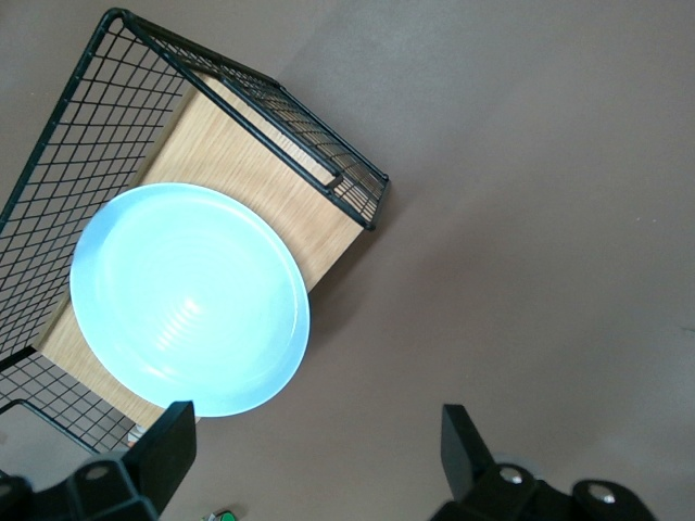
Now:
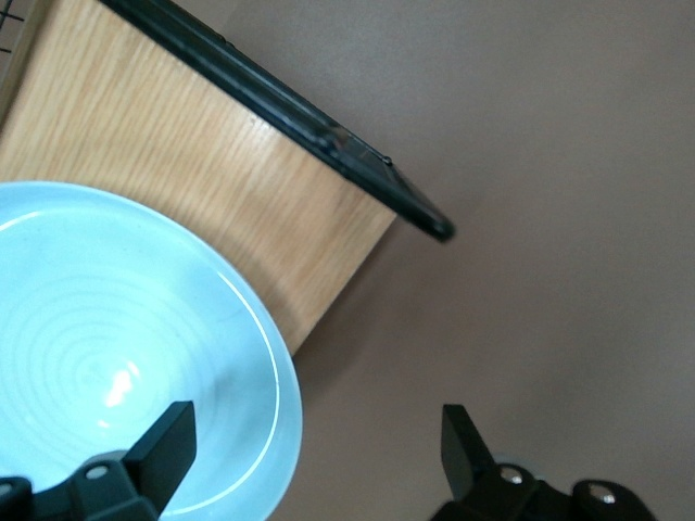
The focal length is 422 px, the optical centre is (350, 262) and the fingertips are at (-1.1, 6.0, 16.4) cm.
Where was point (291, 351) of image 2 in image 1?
[307, 290]
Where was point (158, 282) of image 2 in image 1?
[235, 243]
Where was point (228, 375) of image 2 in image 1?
[269, 300]
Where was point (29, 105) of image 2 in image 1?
[177, 140]
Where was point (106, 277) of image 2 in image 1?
[206, 237]
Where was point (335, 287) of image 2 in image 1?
[335, 255]
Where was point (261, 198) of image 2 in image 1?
[297, 201]
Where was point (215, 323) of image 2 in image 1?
[265, 270]
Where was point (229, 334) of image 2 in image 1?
[272, 278]
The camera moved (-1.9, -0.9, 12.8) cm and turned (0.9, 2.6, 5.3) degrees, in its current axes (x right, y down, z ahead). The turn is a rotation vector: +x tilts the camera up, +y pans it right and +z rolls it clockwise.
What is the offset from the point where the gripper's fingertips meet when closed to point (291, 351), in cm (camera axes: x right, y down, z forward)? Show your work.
Same point in image 1: (307, 290)
Lens distortion: small
Without the rotation = (307, 290) rotated by (-0.9, -2.6, -5.3) degrees = (291, 302)
Parallax in y = 302 - 351 = -49 px
Pixels from centre = 302 - 262 = 40 px
Depth = (focal length × move down - pixels from centre × move ahead) / parallax = (422 × (-0.9) - 40 × 12.8) / (-49) = (-379.8 - 512) / (-49) = -891.8 / (-49) = 18.2 cm
Right of the camera = (x - centre x) × depth / focal length = (291 - 350) × 18.2 / 422 = -2.5 cm
Down from the camera = (y - centre y) × depth / focal length = (351 - 262) × 18.2 / 422 = 3.8 cm
From the fingertips = (right, down, depth) - fingertips = (-2.5, 3.8, 18.2) - (-1.1, 6.0, 16.4) = (-1.4, -2.2, 1.8) cm
Between the fingers? no
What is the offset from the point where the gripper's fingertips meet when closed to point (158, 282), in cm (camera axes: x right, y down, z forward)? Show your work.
Same point in image 1: (235, 243)
Lens distortion: small
Without the rotation = (235, 243) rotated by (-0.9, -2.6, -5.3) degrees = (213, 261)
Parallax in x = 213 - 158 = 55 px
Pixels from centre = 213 - 350 = -137 px
Depth = (focal length × move right - pixels from centre × move ahead) / parallax = (422 × (-1.9) - (-137) × 12.8) / 55 = (-801.8 - (-1753.6)) / 55 = 951.8 / 55 = 17.3 cm
Right of the camera = (x - centre x) × depth / focal length = (158 - 350) × 17.3 / 422 = -7.9 cm
Down from the camera = (y - centre y) × depth / focal length = (282 - 262) × 17.3 / 422 = 0.8 cm
From the fingertips = (right, down, depth) - fingertips = (-7.9, 0.8, 17.3) - (-1.1, 6.0, 16.4) = (-6.8, -5.2, 0.9) cm
Between the fingers? no
